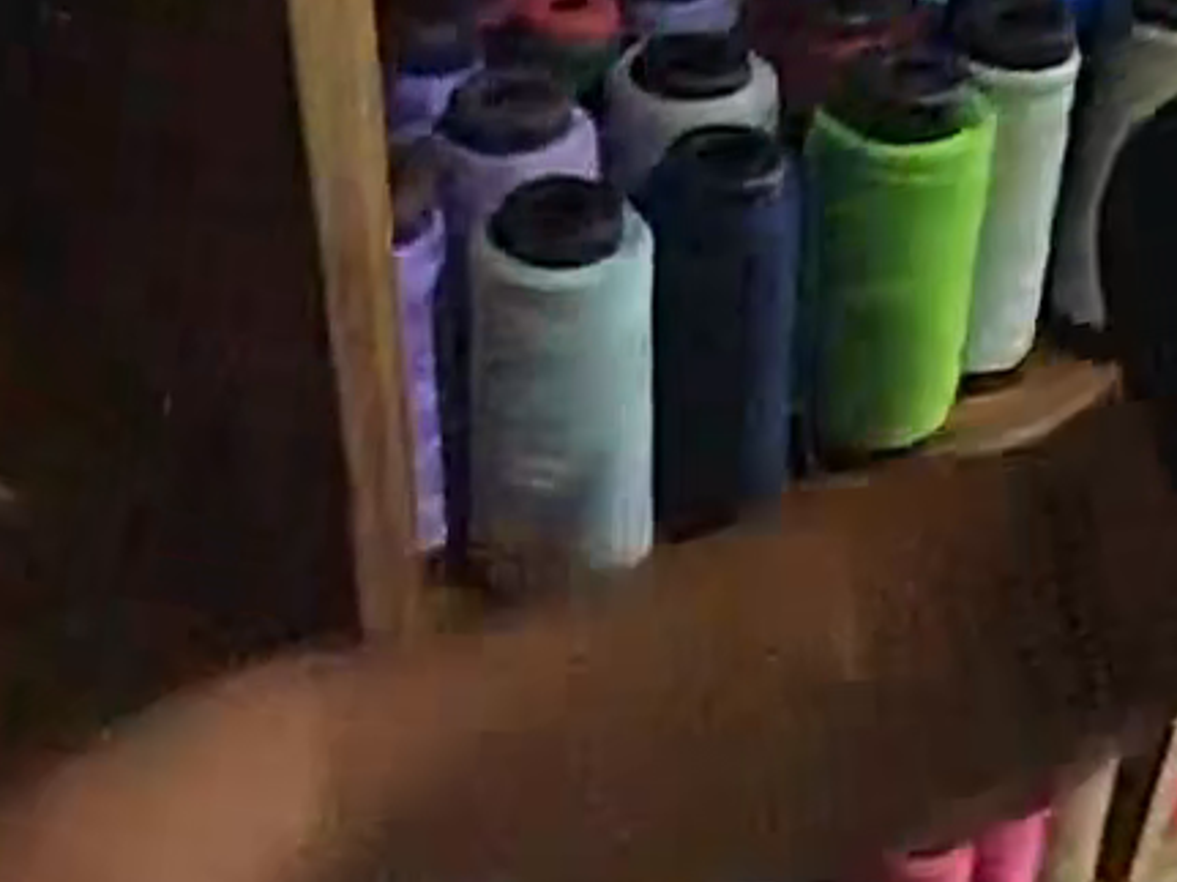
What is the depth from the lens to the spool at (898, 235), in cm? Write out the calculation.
Edge pixels: (901, 53), (894, 454)
Actual span parallel to the image plane ~ 10.6 cm
Apparent span = sqrt((901 - 894)**2 + (454 - 53)**2) = 401 px
Focal length ~ 1710 px
Depth = focal length * actual span / apparent span = 1710 * 10.6 / 401 = 45.2 cm
